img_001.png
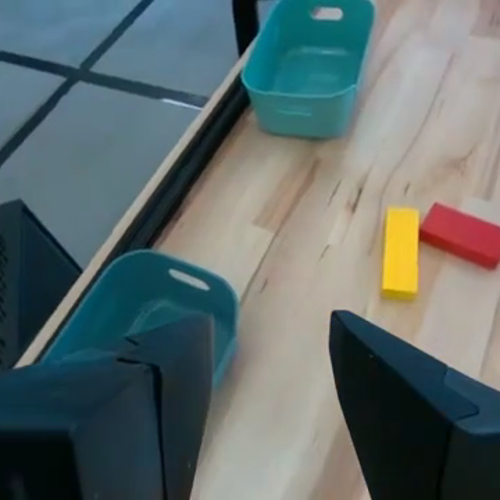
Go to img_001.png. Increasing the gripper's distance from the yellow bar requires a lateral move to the left.
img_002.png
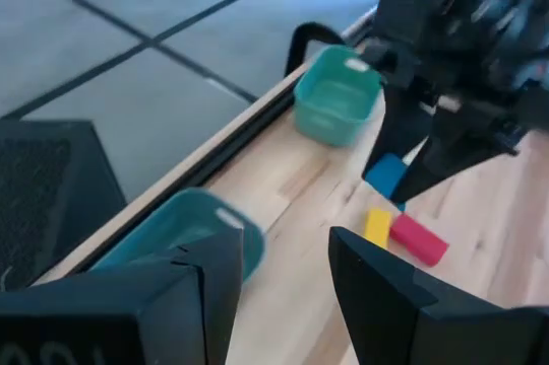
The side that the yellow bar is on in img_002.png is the right.
